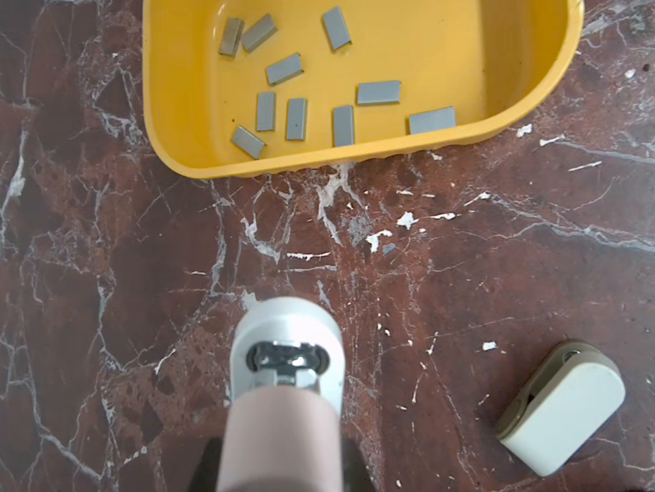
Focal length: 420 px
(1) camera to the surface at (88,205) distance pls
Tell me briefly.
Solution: It's 0.364 m away.
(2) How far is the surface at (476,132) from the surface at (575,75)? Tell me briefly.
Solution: I get 0.094 m.
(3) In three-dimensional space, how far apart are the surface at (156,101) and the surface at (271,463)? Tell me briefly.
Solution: Just about 0.256 m.
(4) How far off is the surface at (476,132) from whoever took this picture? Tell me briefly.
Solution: It's 0.198 m away.
